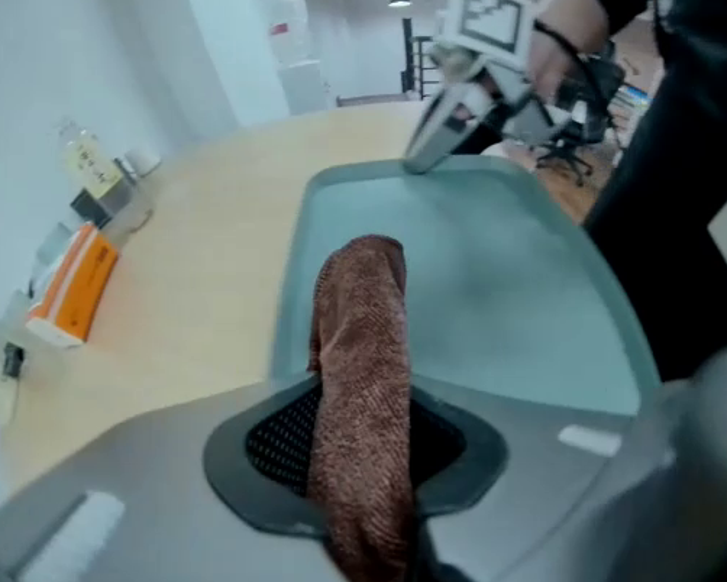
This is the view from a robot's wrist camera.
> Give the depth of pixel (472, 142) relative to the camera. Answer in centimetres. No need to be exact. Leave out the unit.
19
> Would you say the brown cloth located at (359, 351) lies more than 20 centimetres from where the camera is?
No
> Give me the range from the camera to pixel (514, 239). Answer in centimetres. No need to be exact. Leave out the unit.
15
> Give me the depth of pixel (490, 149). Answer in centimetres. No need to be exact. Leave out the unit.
23
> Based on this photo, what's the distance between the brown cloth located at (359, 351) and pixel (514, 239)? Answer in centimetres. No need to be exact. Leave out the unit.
15
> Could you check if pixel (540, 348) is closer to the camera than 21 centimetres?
Yes
